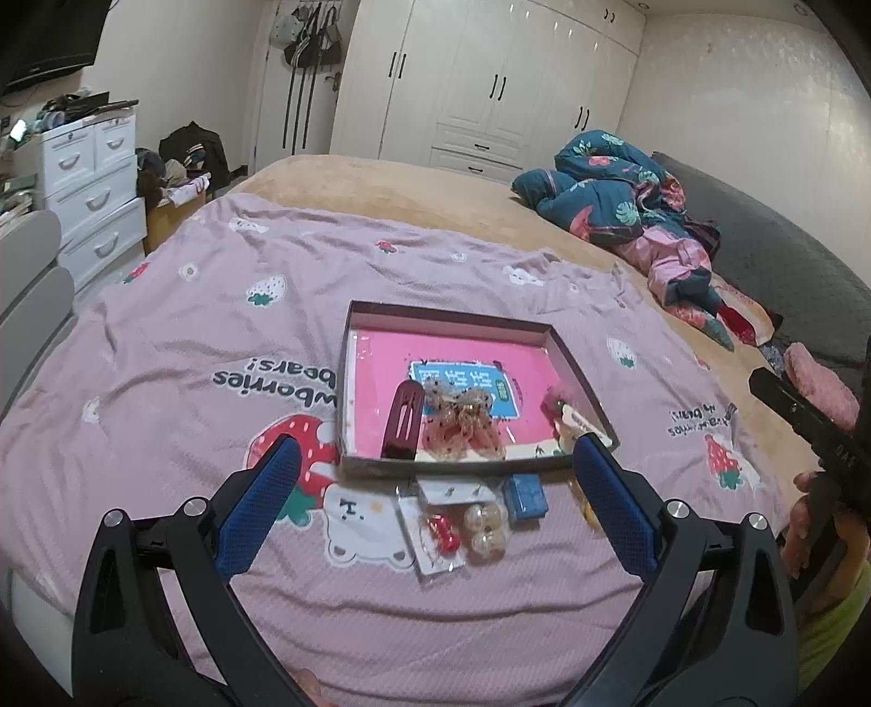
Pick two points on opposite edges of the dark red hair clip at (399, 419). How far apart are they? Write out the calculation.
Real span ≈ 3.4 cm
Opposite edges: (388, 417), (421, 423)
Span in pixels = sqrt((421 - 388)^2 + (423 - 417)^2) = 34 px
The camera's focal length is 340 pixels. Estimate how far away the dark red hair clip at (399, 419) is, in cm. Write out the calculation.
Depth = focal length * real span / span in pixels = 340 * 3.4 / 34 = 34.0 cm
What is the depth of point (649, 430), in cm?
40.4
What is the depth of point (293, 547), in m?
0.207
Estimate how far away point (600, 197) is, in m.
1.118
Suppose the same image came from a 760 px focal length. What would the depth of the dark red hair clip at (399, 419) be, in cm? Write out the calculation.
Depth = focal length * real span / span in pixels = 760 * 3.4 / 34 = 76.0 cm
